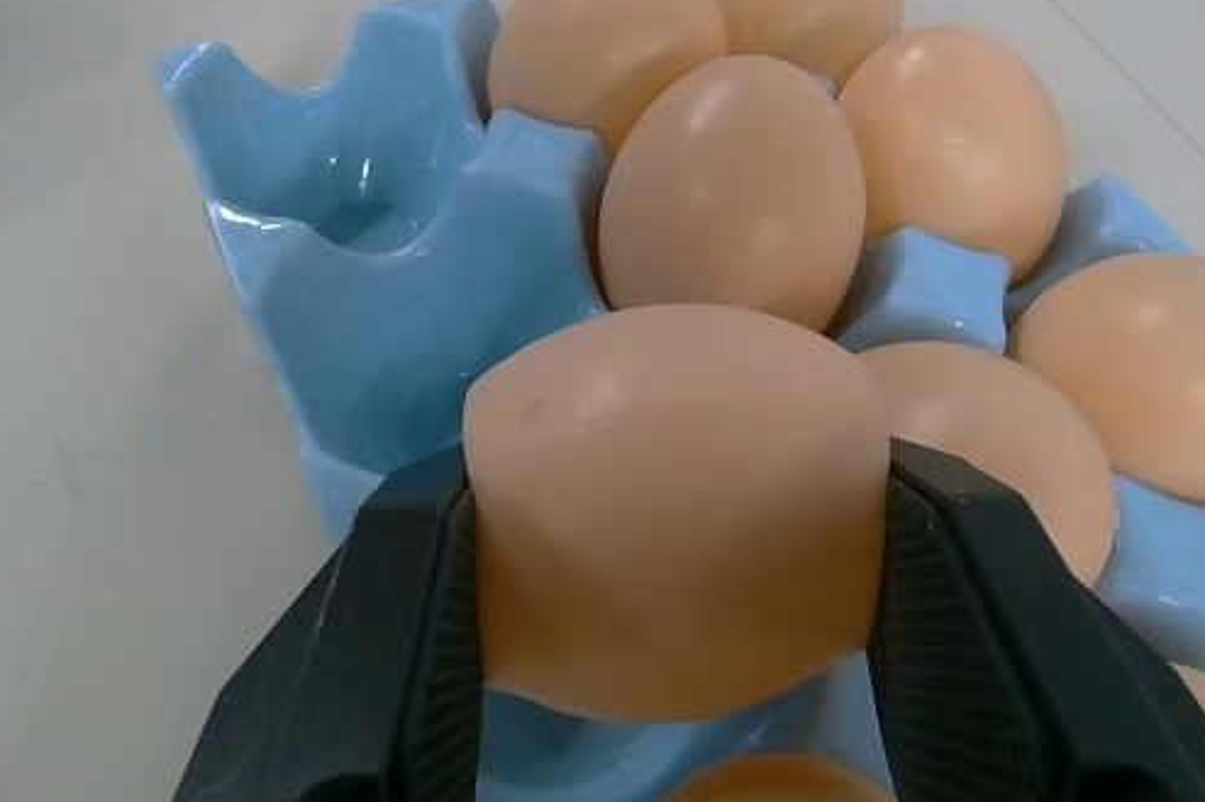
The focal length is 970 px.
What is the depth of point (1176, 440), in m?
0.13
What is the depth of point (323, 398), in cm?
13.0
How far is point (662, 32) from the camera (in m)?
0.16
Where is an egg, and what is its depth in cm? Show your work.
Location: (676, 459)
Endpoints: (664, 305), (699, 718)
Size in pixels = sqrt((699 - 664)^2 + (718 - 305)^2) = 414 px
True size ≈ 3.7 cm
Distance from the camera = focal length * true size / size in pixels = 970 * 3.7 / 414 = 8.7 cm
